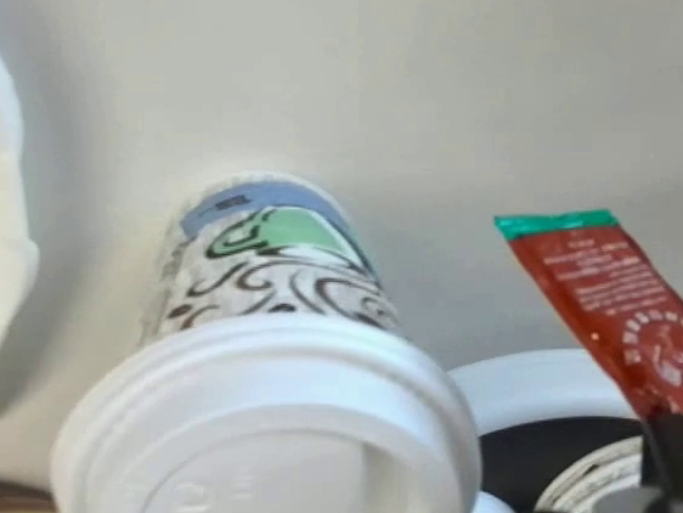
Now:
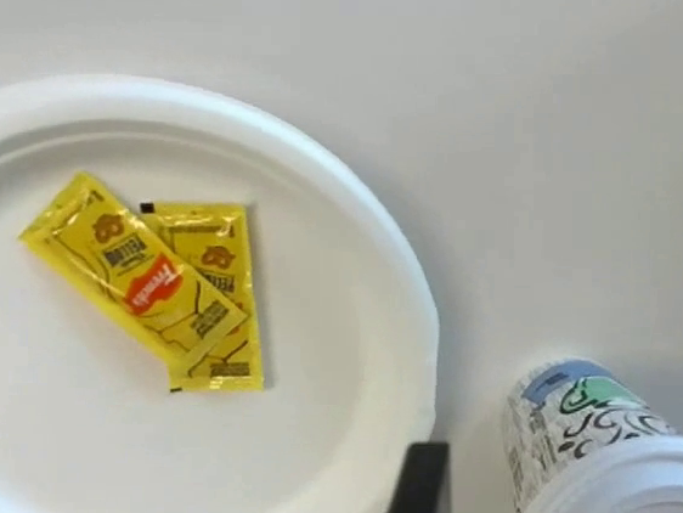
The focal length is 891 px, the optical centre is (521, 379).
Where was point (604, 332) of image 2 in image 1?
[331, 143]
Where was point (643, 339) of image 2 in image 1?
[393, 161]
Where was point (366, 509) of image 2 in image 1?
out of view
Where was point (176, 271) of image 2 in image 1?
out of view
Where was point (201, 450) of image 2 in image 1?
out of view
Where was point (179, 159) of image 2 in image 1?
out of view
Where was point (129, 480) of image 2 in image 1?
out of view
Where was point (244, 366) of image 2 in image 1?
out of view
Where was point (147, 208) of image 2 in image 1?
out of view
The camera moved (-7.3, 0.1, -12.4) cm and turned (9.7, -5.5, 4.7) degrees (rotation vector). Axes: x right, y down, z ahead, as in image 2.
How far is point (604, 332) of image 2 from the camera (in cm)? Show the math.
Same point in image 1: (331, 143)
Lens distortion: small
Corrected for the turn = (331, 143) rotated by (-9.7, 5.5, -4.7) degrees = (411, 313)
Disparity in x = 411 - 604 = -193 px
Pixels from centre = 411 - 521 = -110 px
Depth = (focal length * move right - pixels from centre * move ahead) / disparity = (891 * (-7.3) - (-110) * (-12.4)) / (-193) = (-6504.3 - 1364) / (-193) = -7868.3 / (-193) = 40.8 cm
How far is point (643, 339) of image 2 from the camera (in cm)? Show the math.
Same point in image 1: (393, 161)
Lens distortion: small
Corrected for the turn = (393, 161) rotated by (-9.7, 5.5, -4.7) degrees = (471, 324)
Disparity in x = 471 - 643 = -172 px
Pixels from centre = 471 - 521 = -50 px
Depth = (focal length * move right - pixels from centre * move ahead) / disparity = (891 * (-7.3) - (-50) * (-12.4)) / (-172) = (-6504.3 - 620) / (-172) = -7124.3 / (-172) = 41.4 cm
